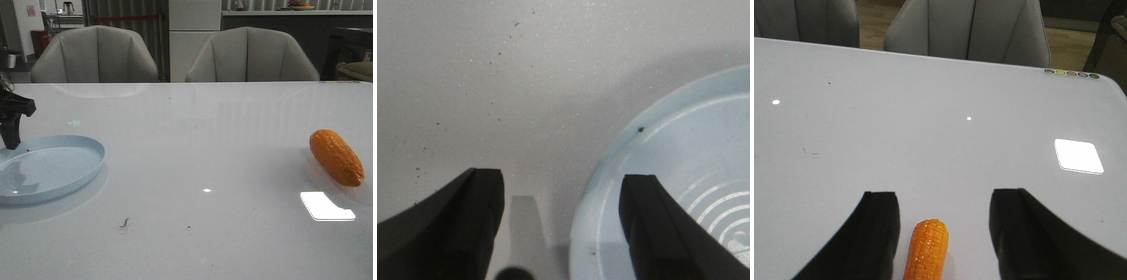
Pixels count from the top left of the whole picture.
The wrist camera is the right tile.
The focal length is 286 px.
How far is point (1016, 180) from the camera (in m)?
0.46
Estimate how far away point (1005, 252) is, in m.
0.09
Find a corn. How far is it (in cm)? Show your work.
Position in the image: (927, 248)
Endpoints: (909, 247), (946, 254)
Apparent span = √((946 − 909)² + (254 − 247)²) = 38 px
Real span ≈ 4.3 cm
Distance from the camera = focal length × real span ÷ apparent span = 286 × 4.3 ÷ 38 = 32.4 cm
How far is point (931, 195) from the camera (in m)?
0.43
